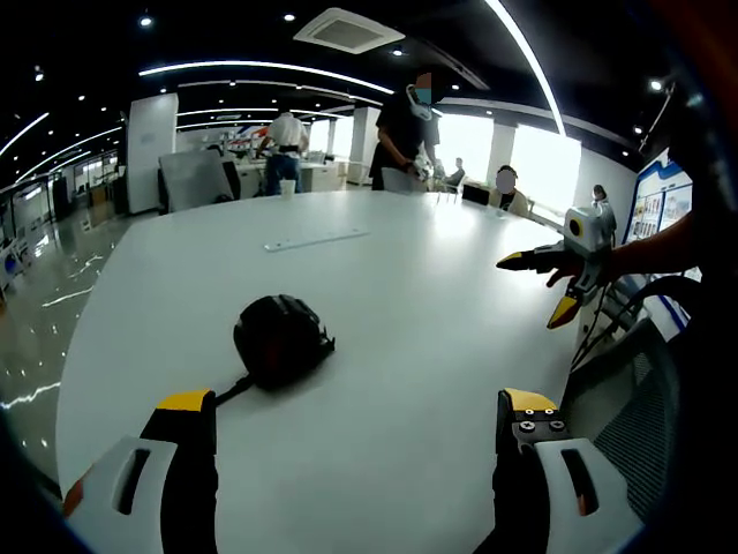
lens-to-spot at pixel (367, 200) distance: 1.10 m
d(the spot at pixel (548, 368), the spot at pixel (367, 200)): 1.01 m
the spot at pixel (174, 163) compared to the spot at pixel (323, 403), nearer: the spot at pixel (323, 403)
the spot at pixel (200, 140) z distance from camera: 3.96 m
3D dist the spot at pixel (496, 225) to the spot at pixel (361, 246): 0.86 m
the spot at pixel (548, 368) depth: 0.27 m
point-to-point distance the spot at pixel (323, 403)–the spot at pixel (200, 140): 6.27 m
